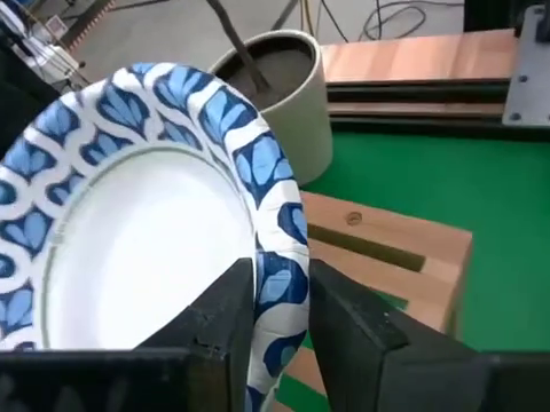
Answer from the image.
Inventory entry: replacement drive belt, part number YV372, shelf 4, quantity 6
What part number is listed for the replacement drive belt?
The part number listed is YV372.

Estimate the true distance between the point at (x=442, y=139) and the point at (x=378, y=228). Measure in m. Digits only.
0.266

Next, the distance between the point at (x=20, y=48) and the point at (x=160, y=28). Measure in m. Digits only.
1.142

How far do you reckon the point at (x=452, y=29) is from the point at (x=314, y=190) (m)? Digits only.
1.605

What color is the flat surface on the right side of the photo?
The flat surface on the right is green.

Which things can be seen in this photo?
A patterned paper plate, a potted plant stem, a slatted wooden piece, black gripper fingers and some cables are in view.

What's the distance between the shallow white bowl near (x=123, y=218) and the point at (x=287, y=184) (m)? Digits only.
0.109

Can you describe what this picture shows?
A black gripper holds the rim of a plate with a decorated border, with a plant pot and a wooden crate-like object behind it.

